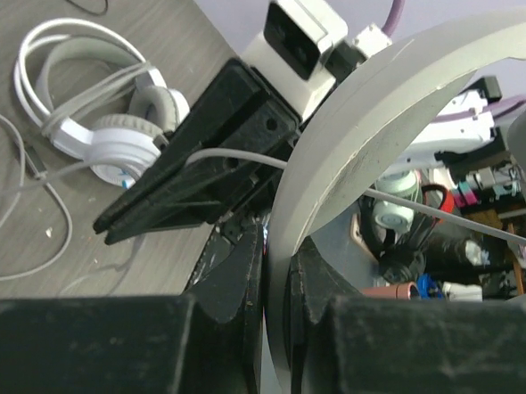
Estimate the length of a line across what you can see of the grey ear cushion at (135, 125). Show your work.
Real size ≈ 7.0 cm
Opposite edges: (98, 120), (160, 129)
Size in pixels = √((160 − 98)² + (129 − 120)²) = 63 px
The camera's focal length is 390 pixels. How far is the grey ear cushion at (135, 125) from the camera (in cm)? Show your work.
Distance = focal length × real size / size in pixels = 390 × 7.0 / 63 = 43.3 cm
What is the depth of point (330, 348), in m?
0.032
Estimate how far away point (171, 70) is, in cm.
65.0
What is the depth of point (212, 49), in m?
0.752
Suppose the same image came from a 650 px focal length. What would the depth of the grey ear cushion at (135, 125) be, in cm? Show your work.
Distance = focal length × real size / size in pixels = 650 × 7.0 / 63 = 72.2 cm
